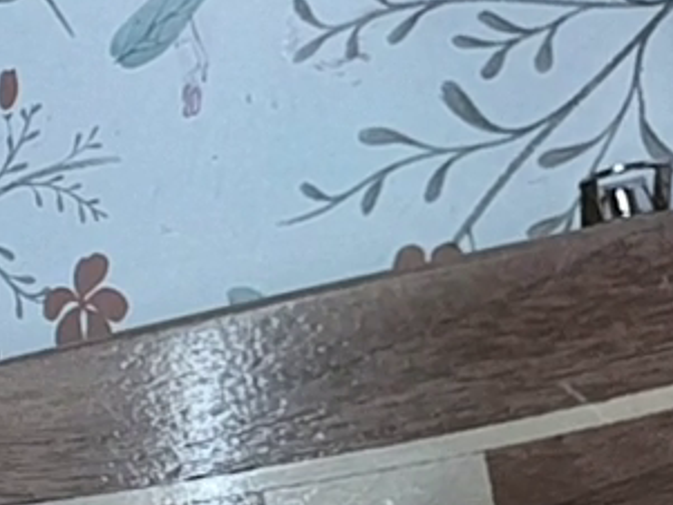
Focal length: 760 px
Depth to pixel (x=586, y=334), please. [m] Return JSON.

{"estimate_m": 0.094}

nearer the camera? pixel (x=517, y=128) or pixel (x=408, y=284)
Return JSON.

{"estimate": "pixel (x=408, y=284)"}

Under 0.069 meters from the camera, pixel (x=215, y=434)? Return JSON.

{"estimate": false}

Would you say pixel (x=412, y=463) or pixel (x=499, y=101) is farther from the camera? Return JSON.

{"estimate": "pixel (x=499, y=101)"}

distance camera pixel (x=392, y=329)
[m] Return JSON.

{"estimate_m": 0.099}

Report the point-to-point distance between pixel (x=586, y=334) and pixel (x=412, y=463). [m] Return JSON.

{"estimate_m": 0.028}

